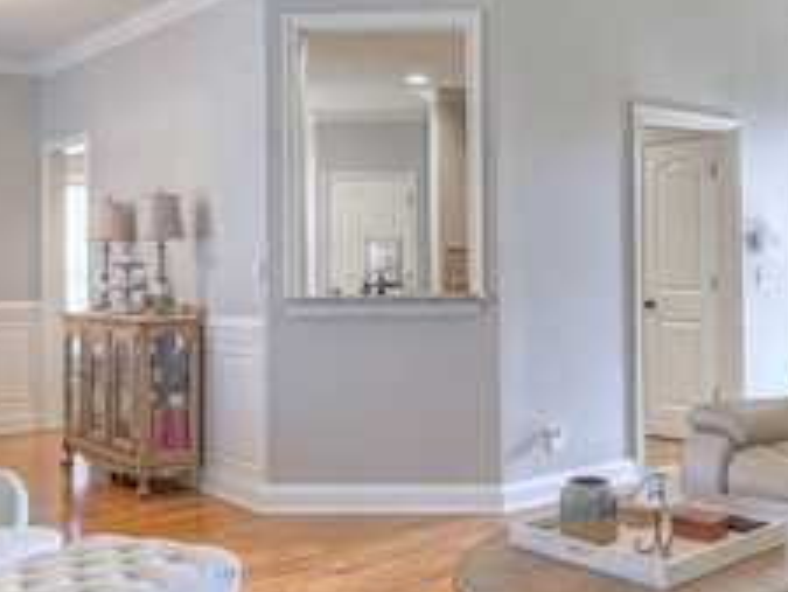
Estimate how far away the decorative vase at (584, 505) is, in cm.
247.7
